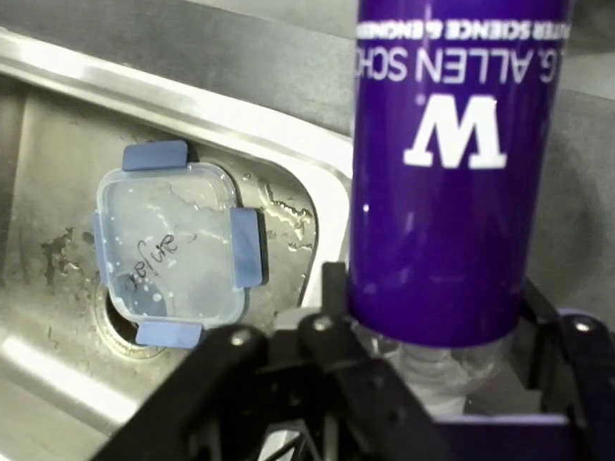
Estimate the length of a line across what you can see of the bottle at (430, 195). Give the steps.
Physical size ≈ 4.6 cm
Edges: (351, 193), (536, 200)
Apparent size = √((536 − 351)² + (200 − 193)²) = 185 px
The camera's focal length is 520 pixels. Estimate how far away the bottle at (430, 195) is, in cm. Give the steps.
Distance = focal length × physical size ÷ apparent size = 520 × 4.6 ÷ 185 = 12.9 cm
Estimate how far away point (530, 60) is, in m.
0.111
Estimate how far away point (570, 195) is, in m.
0.296
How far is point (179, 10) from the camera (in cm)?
37.3
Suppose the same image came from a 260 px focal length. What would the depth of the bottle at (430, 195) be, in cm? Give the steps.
Distance = focal length × physical size ÷ apparent size = 260 × 4.6 ÷ 185 = 6.5 cm
